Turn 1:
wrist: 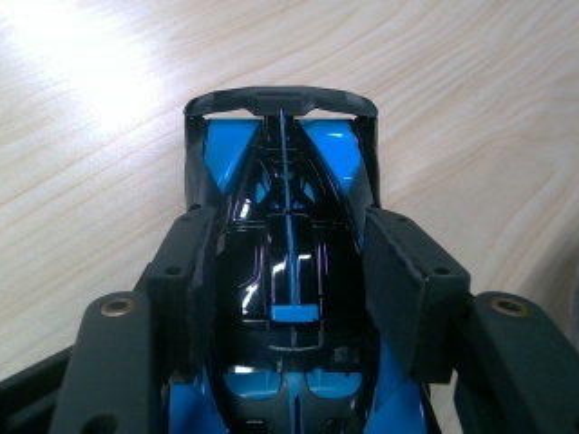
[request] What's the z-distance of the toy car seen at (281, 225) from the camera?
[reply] Roughly 93 millimetres.
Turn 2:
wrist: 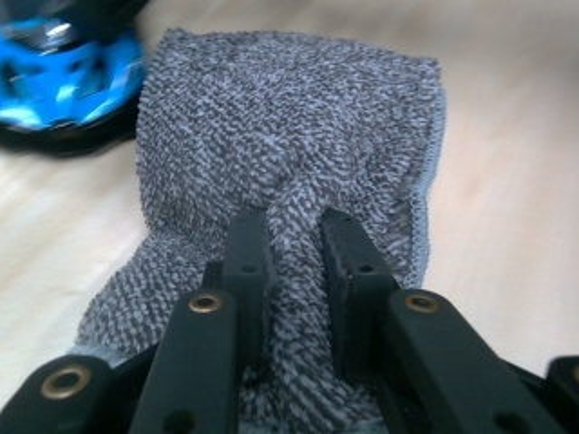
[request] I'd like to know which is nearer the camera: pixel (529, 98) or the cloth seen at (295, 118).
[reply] The cloth seen at (295, 118).
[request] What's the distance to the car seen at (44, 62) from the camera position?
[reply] Roughly 133 millimetres.
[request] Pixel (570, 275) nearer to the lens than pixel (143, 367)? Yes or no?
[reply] No.
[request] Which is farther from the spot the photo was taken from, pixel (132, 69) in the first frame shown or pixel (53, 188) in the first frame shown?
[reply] Pixel (132, 69) in the first frame shown.
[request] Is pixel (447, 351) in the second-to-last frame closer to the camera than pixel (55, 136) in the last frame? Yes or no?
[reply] Yes.
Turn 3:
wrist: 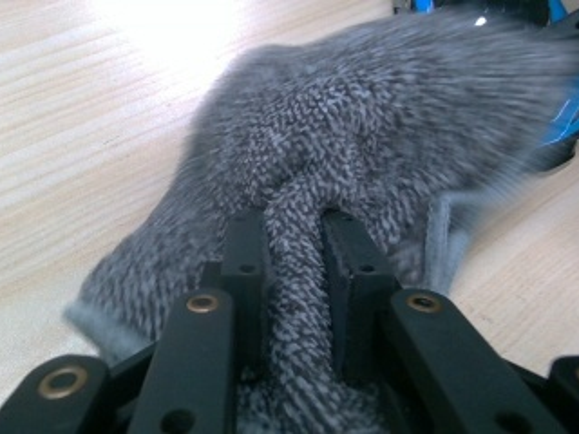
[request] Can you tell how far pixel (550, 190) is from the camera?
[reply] Roughly 152 millimetres.
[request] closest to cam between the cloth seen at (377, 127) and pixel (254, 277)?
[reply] Pixel (254, 277).
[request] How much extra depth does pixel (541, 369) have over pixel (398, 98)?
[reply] Roughly 23 millimetres.
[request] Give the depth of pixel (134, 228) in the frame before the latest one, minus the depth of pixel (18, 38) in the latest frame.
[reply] -43 millimetres.
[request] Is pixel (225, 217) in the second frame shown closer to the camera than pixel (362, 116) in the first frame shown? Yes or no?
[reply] Yes.
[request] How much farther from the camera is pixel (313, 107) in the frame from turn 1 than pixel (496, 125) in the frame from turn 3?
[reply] 29 millimetres.
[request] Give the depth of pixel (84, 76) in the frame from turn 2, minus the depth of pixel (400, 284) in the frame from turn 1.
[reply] 59 millimetres.
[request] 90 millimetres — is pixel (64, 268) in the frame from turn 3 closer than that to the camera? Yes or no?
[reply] No.
